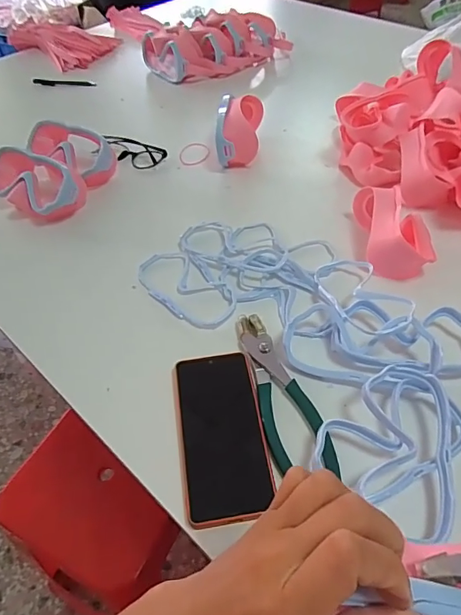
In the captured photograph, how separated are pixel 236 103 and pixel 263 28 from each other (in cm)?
43.8

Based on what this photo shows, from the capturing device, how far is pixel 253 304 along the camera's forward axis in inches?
20.63

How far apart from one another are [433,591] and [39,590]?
3.642 feet

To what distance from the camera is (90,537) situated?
635 millimetres

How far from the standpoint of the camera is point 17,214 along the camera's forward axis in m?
0.671

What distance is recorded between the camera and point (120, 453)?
421mm

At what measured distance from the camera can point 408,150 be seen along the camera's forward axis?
0.633m

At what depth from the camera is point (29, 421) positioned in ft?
4.246

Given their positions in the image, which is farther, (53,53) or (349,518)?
(53,53)

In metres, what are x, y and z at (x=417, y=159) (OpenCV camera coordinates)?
(0.259, -0.204, 0.609)

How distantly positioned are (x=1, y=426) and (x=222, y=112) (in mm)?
1098

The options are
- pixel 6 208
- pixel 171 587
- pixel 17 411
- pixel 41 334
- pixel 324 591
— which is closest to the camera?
pixel 324 591

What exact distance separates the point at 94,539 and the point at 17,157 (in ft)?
1.892

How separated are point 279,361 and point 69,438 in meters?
0.427

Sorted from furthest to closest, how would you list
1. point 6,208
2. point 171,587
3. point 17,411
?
point 17,411, point 6,208, point 171,587

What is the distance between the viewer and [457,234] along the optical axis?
0.615m

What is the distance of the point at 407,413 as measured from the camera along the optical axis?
0.430m

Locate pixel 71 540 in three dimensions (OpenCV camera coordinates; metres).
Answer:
(-0.227, 0.332, 0.629)

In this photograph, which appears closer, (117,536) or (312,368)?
(312,368)

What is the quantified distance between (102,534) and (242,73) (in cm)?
95.9

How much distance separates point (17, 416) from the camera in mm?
1297

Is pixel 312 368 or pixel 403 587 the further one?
pixel 312 368

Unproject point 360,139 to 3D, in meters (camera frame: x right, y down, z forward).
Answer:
(0.199, -0.258, 0.676)
